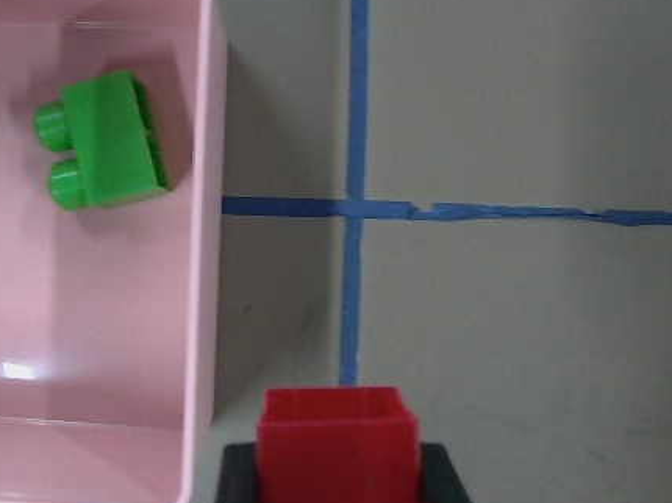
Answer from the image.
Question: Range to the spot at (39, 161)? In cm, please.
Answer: about 39.3 cm

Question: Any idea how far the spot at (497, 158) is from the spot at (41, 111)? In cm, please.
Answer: about 24.1 cm

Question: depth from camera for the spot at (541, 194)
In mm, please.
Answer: about 394 mm

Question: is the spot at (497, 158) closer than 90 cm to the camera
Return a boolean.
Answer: true

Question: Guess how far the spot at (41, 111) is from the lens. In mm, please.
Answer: about 365 mm

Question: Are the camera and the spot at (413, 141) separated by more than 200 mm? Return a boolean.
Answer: true

